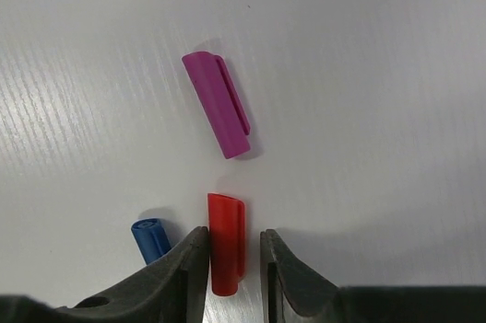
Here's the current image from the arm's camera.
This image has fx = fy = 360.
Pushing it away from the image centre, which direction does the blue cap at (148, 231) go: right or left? left
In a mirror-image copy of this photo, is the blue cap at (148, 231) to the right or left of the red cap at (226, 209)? right
